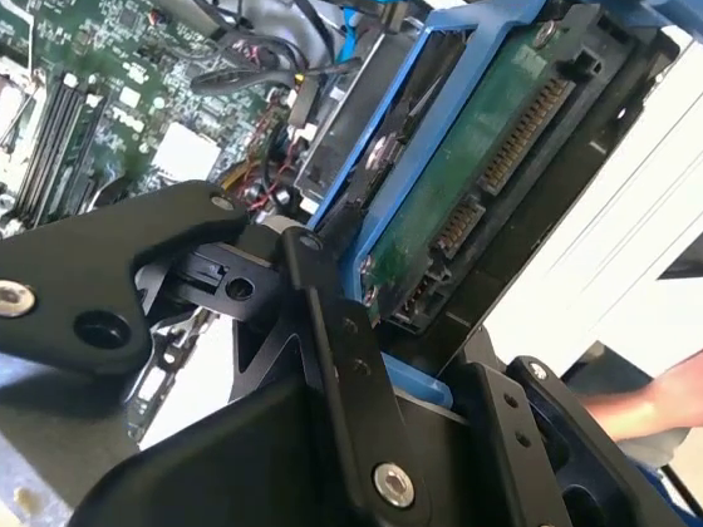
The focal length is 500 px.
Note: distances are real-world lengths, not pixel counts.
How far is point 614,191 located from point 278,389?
48.3 centimetres

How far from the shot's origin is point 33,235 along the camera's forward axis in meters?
0.077

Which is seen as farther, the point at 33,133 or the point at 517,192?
the point at 33,133

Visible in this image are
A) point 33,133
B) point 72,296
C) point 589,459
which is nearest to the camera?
point 72,296

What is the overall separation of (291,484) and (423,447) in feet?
0.093

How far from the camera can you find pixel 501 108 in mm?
107

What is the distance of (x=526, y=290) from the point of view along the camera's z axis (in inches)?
20.46

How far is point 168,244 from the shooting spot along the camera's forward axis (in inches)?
3.59

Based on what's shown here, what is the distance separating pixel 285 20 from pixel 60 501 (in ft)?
1.308

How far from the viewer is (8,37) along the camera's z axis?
39.2 centimetres

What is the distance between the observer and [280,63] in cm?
40.2

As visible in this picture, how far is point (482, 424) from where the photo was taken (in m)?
0.092

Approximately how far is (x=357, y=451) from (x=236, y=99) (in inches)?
15.45

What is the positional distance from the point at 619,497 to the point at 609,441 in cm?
1.5

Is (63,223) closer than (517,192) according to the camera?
Yes

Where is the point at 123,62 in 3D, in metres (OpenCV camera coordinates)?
(-0.183, -0.162, 0.400)

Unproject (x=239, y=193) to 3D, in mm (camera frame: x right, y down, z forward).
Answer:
(-86, -53, 383)

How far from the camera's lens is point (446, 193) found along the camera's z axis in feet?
0.372

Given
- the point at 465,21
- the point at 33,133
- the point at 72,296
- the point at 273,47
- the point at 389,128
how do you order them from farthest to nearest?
the point at 33,133, the point at 273,47, the point at 389,128, the point at 465,21, the point at 72,296

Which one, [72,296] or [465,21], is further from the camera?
[465,21]

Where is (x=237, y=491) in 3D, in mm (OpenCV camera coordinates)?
(-14, 29, 63)

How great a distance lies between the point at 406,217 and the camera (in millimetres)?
126

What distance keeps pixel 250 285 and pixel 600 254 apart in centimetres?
48.3
